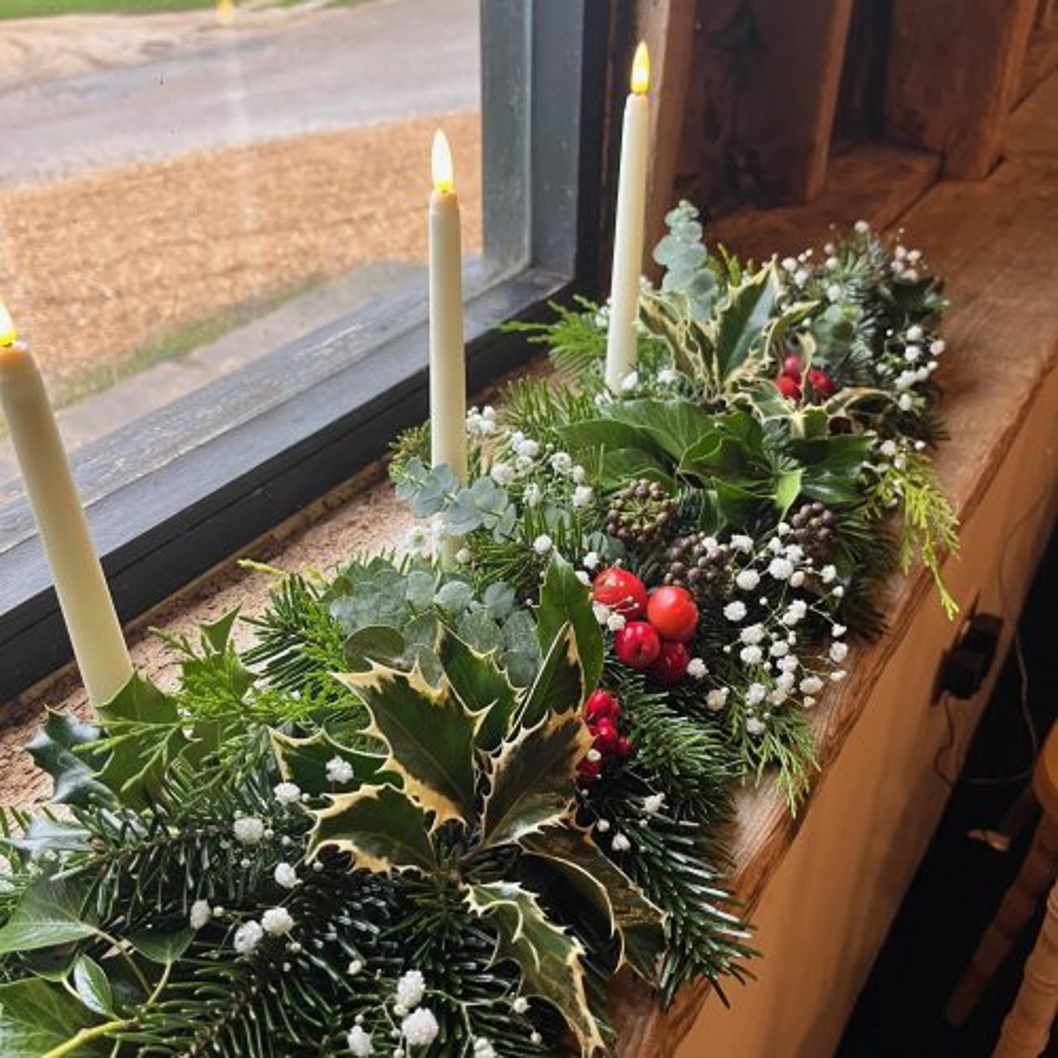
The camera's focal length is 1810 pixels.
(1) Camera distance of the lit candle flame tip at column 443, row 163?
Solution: The lit candle flame tip at column 443, row 163 has a depth from the camera of 0.888 m.
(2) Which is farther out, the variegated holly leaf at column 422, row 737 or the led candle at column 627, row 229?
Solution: Between the variegated holly leaf at column 422, row 737 and the led candle at column 627, row 229, the object deeper in the scene is the led candle.
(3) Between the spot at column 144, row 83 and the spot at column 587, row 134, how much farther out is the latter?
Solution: With the spot at column 144, row 83 set to zero depth, the spot at column 587, row 134 sits at 0.294 m.
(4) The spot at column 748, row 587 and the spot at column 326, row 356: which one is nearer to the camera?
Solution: Of the spot at column 748, row 587 and the spot at column 326, row 356, the lower depth value goes to the spot at column 748, row 587.
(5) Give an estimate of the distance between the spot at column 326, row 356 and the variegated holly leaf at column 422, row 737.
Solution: The direct distance between the spot at column 326, row 356 and the variegated holly leaf at column 422, row 737 works out to 0.524 m.
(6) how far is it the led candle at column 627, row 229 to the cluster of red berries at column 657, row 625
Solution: The estimated distance from the cluster of red berries at column 657, row 625 to the led candle at column 627, row 229 is 0.247 m.
